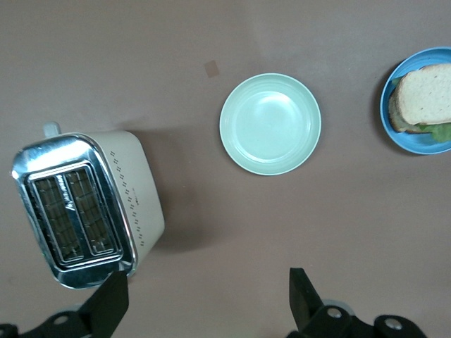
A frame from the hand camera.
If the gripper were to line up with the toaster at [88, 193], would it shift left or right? left
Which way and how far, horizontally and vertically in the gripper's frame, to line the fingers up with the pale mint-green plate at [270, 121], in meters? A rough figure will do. right: 0.10, up: 0.13
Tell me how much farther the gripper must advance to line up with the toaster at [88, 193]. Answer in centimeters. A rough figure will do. 28
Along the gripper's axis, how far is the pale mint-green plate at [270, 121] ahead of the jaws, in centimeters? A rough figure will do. 40
